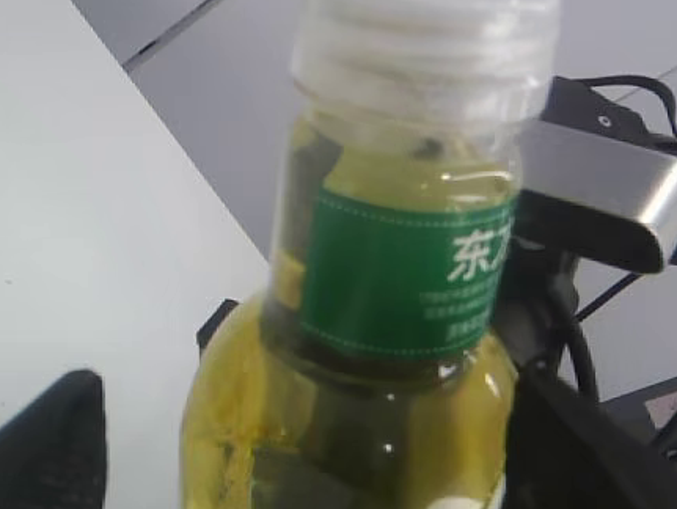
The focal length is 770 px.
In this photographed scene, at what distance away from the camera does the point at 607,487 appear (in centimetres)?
9.0

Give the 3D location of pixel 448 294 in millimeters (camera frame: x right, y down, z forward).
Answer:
(16, 6, 111)

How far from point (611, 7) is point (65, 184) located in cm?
50.7

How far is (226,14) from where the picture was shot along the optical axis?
743mm

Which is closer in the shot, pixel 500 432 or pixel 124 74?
pixel 500 432

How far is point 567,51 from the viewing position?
2.408ft

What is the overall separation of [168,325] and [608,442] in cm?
51.5

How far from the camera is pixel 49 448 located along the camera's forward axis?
94mm

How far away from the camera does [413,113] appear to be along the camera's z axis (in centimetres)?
11.0

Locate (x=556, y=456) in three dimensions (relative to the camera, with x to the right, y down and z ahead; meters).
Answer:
(0.028, 0.026, 0.102)

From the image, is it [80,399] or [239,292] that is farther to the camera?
[239,292]

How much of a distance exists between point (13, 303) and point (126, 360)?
9.2 cm

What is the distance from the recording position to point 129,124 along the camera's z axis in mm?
675

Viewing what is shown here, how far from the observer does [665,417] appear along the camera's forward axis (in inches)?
19.23

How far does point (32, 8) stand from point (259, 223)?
0.32m

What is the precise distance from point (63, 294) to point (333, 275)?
1.412ft

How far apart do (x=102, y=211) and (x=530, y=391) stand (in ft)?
1.69

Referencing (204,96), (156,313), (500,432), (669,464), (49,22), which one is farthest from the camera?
(204,96)

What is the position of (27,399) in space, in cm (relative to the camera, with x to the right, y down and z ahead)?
(-17.7, 8.3, 43.6)

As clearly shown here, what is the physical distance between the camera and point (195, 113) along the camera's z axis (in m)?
0.79

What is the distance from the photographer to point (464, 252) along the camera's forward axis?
11.1 centimetres

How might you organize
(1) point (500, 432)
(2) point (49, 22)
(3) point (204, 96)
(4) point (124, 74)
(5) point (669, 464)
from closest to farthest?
(5) point (669, 464) < (1) point (500, 432) < (2) point (49, 22) < (4) point (124, 74) < (3) point (204, 96)

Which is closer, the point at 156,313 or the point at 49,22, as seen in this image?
the point at 156,313
